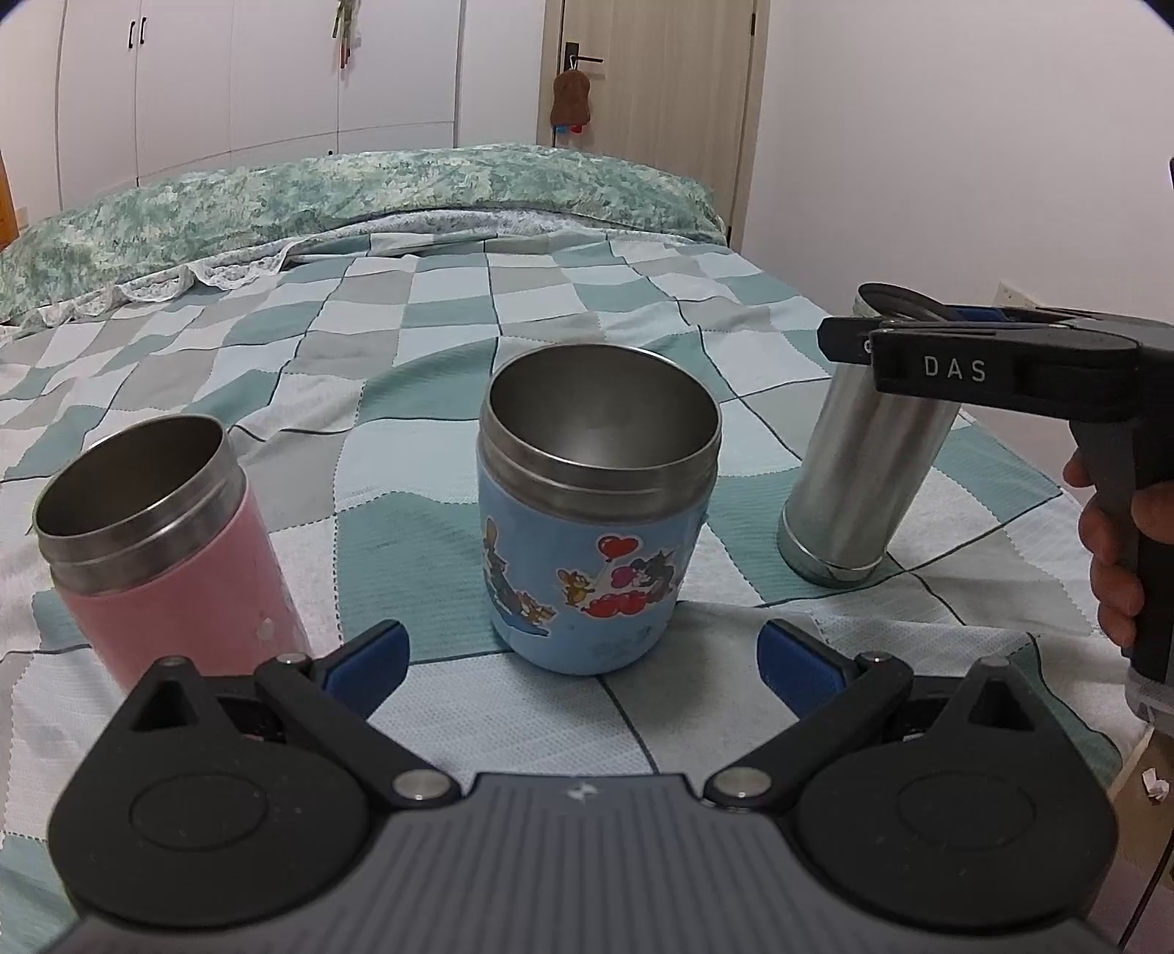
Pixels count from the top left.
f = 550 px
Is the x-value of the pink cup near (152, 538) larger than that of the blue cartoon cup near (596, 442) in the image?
no

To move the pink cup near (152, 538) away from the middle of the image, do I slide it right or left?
left

